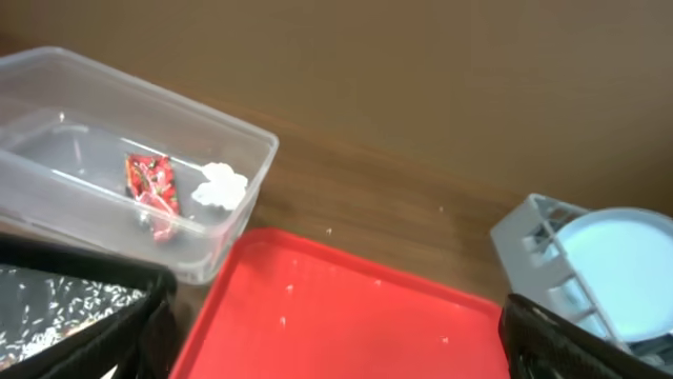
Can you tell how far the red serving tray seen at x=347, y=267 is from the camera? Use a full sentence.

From where the picture was taken, the red serving tray seen at x=347, y=267 is about 0.454 m away.

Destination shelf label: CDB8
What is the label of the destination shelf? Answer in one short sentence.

The destination shelf label is CDB8.

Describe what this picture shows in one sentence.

A red tray sits on a brown wooden surface between a clear plastic bin holding a red packet and a crumpled white item, and a grey rack with something round and pale in it, with dark gripper parts at the lower edges.

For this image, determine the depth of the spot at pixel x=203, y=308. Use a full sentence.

The estimated depth of the spot at pixel x=203, y=308 from the camera is 0.336 m.

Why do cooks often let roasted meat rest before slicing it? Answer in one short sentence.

Resting helps the meat keep more of its juices when it is cut.

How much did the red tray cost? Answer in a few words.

Can't tell from the photo.

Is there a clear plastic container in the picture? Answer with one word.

Yes

